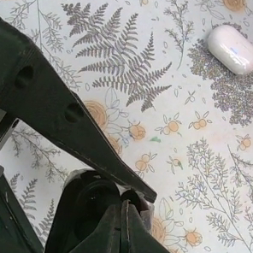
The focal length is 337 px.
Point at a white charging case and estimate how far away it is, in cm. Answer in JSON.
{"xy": [233, 48], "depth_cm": 39.1}
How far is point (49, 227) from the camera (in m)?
0.370
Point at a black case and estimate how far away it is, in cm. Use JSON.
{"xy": [75, 217], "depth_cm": 15.9}
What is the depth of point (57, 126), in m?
0.130
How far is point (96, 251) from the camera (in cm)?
9.1
